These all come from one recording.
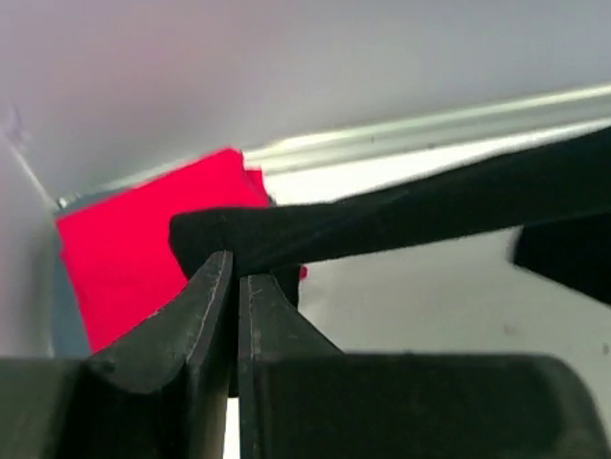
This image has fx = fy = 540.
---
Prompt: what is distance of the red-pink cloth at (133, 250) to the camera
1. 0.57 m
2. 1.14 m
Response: 1

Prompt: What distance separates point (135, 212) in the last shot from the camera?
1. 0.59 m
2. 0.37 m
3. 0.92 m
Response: 1

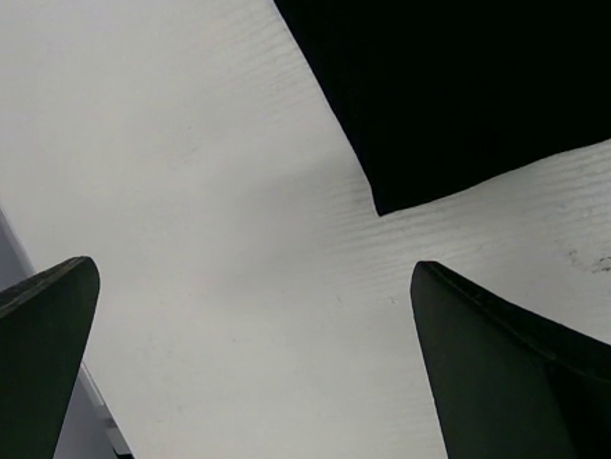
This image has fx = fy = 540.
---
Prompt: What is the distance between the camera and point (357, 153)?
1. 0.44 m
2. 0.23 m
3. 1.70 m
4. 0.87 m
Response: 2

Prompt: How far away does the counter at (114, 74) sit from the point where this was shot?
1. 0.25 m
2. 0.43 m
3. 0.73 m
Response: 1

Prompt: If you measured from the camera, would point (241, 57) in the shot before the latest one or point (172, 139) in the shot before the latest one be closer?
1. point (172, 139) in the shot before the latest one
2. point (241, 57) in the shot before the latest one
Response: 2

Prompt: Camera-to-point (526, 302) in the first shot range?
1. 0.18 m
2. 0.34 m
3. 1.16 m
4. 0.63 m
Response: 4

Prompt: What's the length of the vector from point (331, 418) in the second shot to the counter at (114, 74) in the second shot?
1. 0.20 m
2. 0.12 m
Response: 1

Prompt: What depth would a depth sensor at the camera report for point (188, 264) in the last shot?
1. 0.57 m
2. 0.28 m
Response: 2

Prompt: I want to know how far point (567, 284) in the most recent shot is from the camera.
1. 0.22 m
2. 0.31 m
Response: 1

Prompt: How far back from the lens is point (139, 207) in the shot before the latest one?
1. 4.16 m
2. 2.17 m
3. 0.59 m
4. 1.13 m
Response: 3

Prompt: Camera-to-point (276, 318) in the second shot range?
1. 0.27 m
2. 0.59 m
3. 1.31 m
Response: 1

